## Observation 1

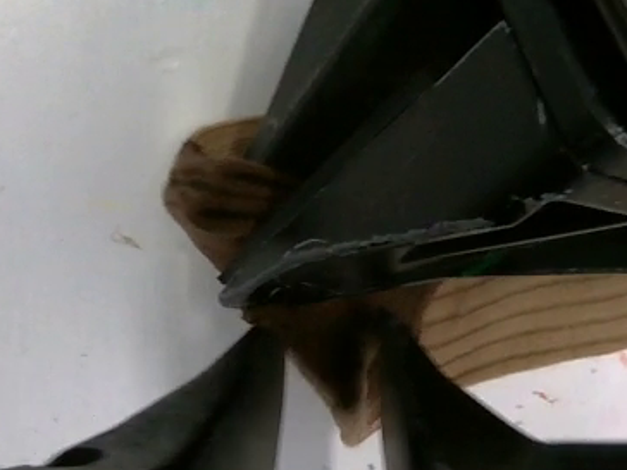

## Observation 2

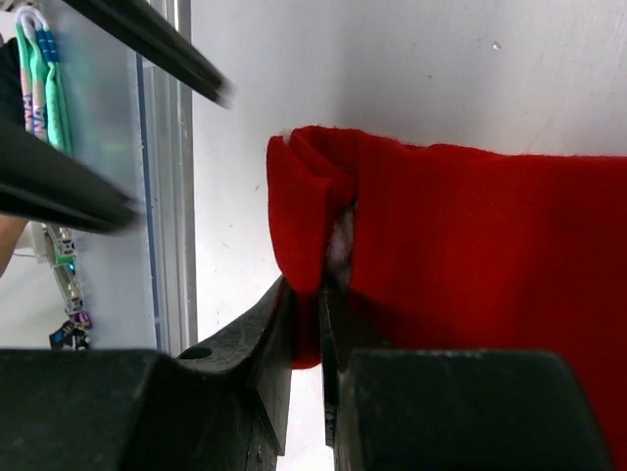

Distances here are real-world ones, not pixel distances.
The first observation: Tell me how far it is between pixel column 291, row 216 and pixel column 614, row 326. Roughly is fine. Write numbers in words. eleven centimetres
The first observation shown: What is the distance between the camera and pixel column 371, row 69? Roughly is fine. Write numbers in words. eleven centimetres
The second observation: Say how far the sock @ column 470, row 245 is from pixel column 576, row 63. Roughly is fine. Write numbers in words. five centimetres
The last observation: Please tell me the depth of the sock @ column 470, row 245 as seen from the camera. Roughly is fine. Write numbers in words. ten centimetres
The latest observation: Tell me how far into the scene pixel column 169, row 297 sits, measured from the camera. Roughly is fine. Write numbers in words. thirty-two centimetres
